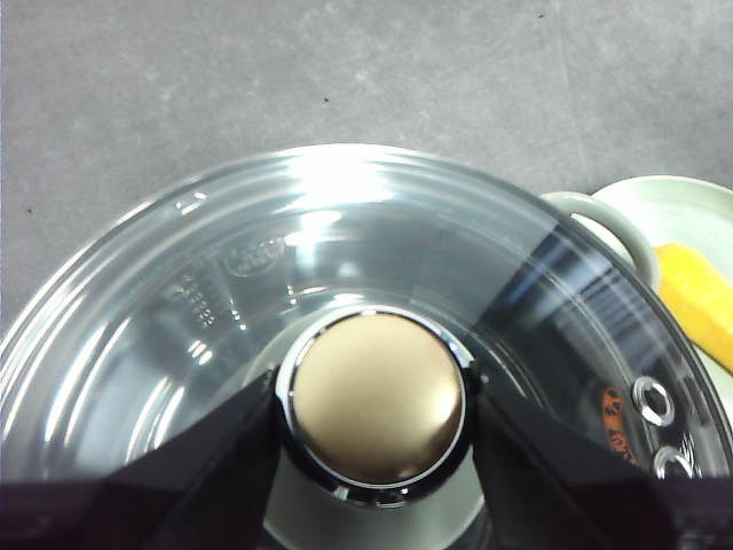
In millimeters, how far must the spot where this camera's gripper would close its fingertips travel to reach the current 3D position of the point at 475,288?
93

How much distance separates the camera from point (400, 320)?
11.4cm

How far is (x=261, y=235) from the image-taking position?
0.212 meters

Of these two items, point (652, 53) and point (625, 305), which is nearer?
point (625, 305)

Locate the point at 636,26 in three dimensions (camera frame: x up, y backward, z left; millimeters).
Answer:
(241, -506, -253)

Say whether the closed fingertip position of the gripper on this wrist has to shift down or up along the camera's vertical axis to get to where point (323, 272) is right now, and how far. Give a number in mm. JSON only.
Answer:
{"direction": "up", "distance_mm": 28}

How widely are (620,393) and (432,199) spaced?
0.338ft

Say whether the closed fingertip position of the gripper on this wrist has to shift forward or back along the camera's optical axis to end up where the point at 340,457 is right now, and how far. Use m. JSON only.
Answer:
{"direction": "back", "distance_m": 0.032}

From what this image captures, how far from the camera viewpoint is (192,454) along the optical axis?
8.7 cm

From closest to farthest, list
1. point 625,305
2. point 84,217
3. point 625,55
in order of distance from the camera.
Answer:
1. point 625,305
2. point 84,217
3. point 625,55

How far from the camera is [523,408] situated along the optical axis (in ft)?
0.339

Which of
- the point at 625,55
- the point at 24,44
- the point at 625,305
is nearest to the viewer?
the point at 625,305

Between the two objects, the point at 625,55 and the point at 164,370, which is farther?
the point at 625,55

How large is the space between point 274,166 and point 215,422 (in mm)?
137

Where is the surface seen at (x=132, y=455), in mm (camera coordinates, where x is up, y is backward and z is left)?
(-67, -193, 90)

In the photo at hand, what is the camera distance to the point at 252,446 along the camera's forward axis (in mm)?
99

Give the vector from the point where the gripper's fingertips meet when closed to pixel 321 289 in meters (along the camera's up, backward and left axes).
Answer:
(0.021, -0.083, 0.022)

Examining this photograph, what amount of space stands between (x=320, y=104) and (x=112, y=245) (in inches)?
10.45

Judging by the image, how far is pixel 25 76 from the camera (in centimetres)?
41.4

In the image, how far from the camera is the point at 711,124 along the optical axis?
0.451 m

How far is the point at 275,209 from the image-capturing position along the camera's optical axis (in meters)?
0.213

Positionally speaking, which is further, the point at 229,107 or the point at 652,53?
the point at 652,53

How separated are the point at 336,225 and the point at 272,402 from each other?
0.115m

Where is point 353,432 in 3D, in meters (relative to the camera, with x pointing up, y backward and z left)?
(-0.031, -0.102, 0.004)

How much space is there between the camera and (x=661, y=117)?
450 millimetres

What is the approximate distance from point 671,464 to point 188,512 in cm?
16.6

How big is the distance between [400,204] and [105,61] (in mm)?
345
